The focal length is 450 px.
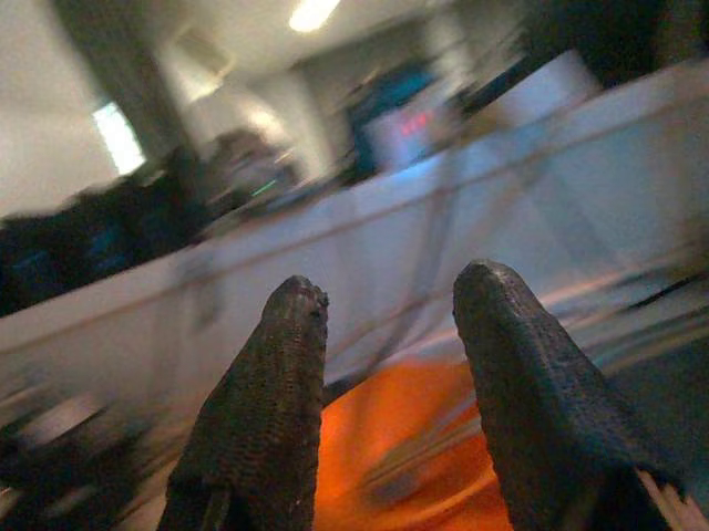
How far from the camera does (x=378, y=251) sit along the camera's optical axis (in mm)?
489

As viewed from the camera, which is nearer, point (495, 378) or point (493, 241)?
point (495, 378)

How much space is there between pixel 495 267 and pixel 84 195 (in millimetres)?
573

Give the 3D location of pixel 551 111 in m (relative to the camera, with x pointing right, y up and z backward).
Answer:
(0.188, 0.156, -0.429)

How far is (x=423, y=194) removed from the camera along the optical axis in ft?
1.54

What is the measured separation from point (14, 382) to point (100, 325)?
13.6cm

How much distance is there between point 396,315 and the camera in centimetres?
50.6

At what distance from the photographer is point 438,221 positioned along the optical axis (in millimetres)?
487

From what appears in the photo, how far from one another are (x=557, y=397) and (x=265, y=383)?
42 millimetres

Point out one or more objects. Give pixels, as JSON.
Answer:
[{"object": "orange bowl", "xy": [410, 441]}]

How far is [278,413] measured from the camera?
64mm

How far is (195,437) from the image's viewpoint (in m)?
0.06

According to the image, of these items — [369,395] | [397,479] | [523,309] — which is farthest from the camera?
[369,395]

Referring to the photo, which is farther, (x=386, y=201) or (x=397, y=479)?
(x=386, y=201)

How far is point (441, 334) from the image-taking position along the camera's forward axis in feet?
1.71

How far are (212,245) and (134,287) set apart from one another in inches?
3.80

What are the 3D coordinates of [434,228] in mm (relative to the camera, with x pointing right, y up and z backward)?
(85, 47, -489)

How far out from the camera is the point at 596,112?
453 millimetres
